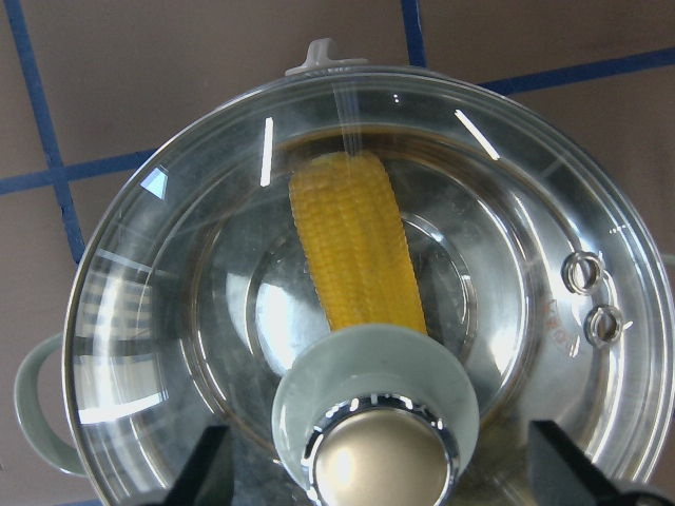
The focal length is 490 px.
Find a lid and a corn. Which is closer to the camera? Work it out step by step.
Lid: at (195, 310), depth ≈ 24.9 cm
Corn: at (345, 210), depth ≈ 22.6 cm
Compare the depths: 22.6 < 24.9
Closer: corn
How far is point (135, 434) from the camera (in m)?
0.21
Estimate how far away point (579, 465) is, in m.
0.12
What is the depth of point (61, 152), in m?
0.32
